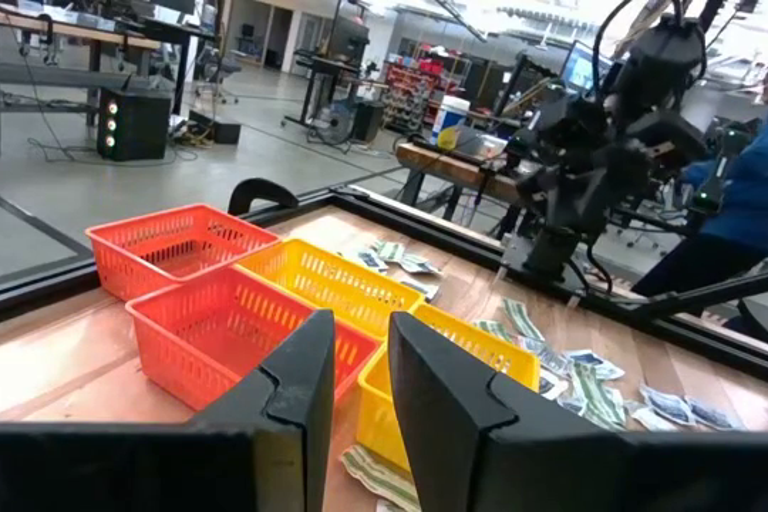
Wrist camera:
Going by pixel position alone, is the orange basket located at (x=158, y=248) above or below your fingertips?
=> above
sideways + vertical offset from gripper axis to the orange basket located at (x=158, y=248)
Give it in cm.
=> 17.8 to the left / 9.3 down
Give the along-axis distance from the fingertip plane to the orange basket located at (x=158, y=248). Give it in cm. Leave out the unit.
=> 34.6
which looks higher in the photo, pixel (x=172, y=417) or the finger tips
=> the finger tips
